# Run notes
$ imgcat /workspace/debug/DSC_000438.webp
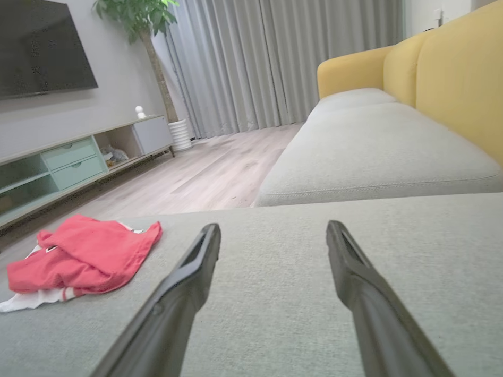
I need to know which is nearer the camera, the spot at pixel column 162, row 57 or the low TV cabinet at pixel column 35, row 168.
low TV cabinet at pixel column 35, row 168
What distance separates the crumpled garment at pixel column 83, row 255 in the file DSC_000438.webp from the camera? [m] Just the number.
0.356
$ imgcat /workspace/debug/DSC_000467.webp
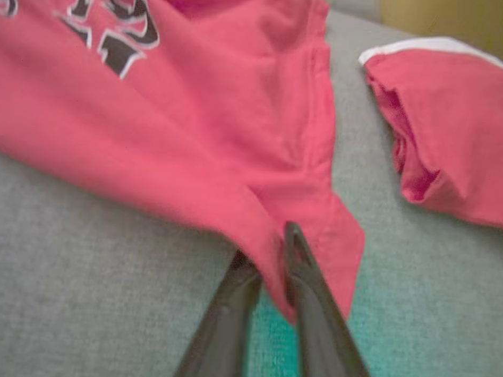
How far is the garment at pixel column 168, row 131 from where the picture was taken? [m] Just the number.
0.128
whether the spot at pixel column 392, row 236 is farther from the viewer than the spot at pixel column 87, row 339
yep
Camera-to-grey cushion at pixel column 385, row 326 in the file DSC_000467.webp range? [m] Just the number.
0.103
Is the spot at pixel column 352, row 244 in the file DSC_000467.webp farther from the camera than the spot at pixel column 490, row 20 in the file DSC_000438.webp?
nope
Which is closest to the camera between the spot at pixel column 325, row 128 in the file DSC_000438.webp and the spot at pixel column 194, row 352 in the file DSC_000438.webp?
spot at pixel column 194, row 352 in the file DSC_000438.webp
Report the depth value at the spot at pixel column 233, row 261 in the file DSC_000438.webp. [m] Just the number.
0.314
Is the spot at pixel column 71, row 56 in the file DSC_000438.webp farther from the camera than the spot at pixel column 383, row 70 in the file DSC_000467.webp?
yep
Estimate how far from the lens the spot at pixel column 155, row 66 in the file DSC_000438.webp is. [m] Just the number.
3.309
